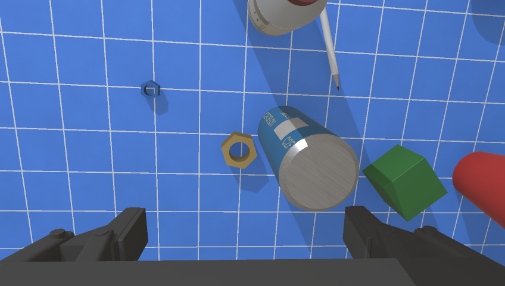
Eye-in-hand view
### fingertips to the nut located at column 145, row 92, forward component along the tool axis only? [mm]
176 millimetres

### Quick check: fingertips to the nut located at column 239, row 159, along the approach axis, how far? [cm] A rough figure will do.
18 centimetres

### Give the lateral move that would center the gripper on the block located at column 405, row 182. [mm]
right 154 millimetres

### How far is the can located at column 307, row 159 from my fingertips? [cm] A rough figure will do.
7 centimetres

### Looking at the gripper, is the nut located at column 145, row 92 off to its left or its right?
left

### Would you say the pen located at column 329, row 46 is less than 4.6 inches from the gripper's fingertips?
no

